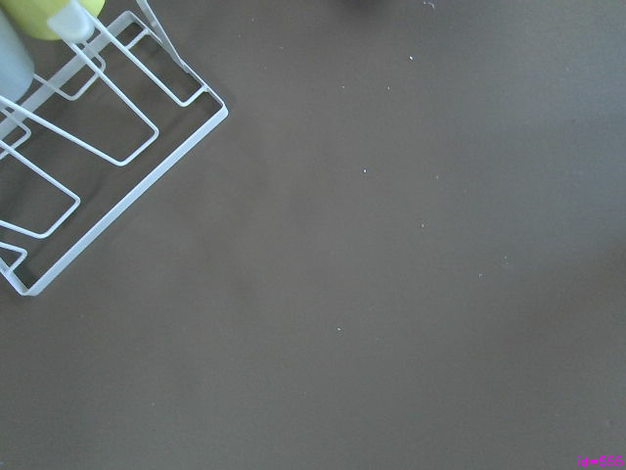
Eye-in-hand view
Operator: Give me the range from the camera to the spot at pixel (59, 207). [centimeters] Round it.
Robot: Looks like 39 cm.
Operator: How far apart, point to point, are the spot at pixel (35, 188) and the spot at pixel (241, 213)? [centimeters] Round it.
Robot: About 18 cm, straight-line.
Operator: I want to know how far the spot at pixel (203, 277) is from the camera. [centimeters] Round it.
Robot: I'd say 37 cm.
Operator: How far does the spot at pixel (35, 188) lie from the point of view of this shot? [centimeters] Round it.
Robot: I'd estimate 39 cm.
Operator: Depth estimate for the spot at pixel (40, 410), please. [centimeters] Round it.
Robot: The depth is 36 cm.
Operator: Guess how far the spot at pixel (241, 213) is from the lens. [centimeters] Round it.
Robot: It's about 38 cm away.
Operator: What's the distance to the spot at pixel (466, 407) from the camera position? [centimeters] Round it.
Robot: I'd estimate 34 cm.
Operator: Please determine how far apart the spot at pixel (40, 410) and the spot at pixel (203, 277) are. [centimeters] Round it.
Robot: roughly 16 cm
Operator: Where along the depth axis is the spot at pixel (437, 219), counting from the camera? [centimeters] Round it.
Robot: Its depth is about 37 cm.
